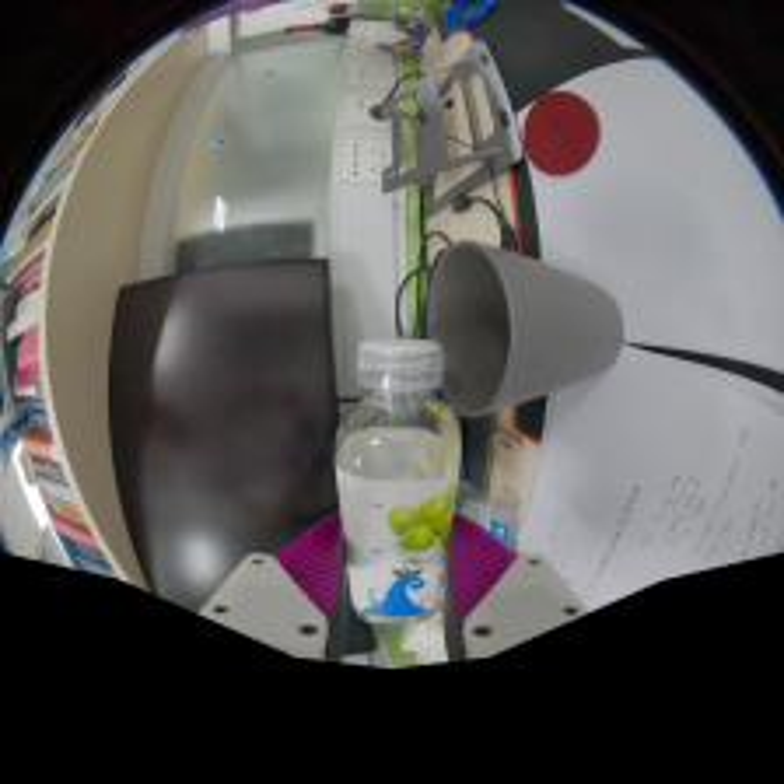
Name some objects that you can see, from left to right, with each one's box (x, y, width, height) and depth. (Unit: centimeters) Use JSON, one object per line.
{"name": "black monitor", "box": [108, 259, 228, 350], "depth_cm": 31.2}
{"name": "white power outlet", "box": [343, 136, 49, 46], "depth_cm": 36.7}
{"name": "gray cup", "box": [427, 242, 196, 174], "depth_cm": 10.3}

